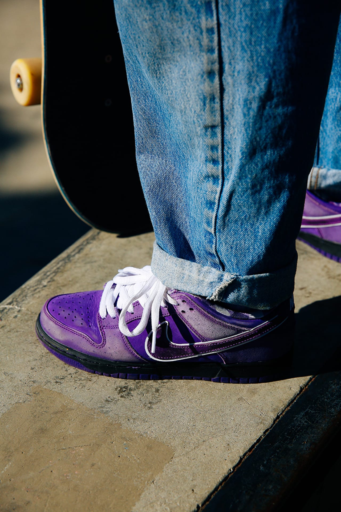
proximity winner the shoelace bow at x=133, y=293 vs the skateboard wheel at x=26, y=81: The shoelace bow
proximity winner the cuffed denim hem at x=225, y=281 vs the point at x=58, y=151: The cuffed denim hem at x=225, y=281
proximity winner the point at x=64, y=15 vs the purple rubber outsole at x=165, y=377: The purple rubber outsole at x=165, y=377
